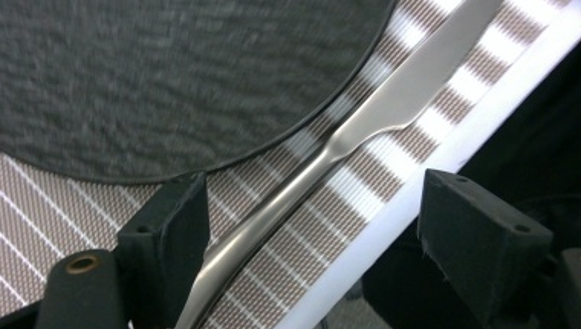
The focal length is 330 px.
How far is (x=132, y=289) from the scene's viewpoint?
0.07 metres

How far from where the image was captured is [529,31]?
147mm

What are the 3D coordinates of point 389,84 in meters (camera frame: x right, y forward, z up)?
(0.043, 0.146, 0.035)

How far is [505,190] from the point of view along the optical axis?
23.9cm

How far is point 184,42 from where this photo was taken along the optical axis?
13.8 centimetres

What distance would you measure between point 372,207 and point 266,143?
5.6 cm

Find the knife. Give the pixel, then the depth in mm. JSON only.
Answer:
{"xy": [360, 127], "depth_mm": 144}

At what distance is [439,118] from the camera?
0.15 m

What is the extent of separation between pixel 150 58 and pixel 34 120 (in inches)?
1.98

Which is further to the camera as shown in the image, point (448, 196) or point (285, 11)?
point (285, 11)

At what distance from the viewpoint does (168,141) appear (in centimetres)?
12.8

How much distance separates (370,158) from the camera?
0.15 metres

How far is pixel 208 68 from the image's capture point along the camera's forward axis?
0.14m

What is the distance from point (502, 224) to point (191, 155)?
0.328ft

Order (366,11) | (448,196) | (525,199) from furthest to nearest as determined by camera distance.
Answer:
(525,199) > (366,11) > (448,196)

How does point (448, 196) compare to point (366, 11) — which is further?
point (366, 11)

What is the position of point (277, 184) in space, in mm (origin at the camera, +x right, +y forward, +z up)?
(-6, 145, -9)

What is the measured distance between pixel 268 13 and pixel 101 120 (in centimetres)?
8.0
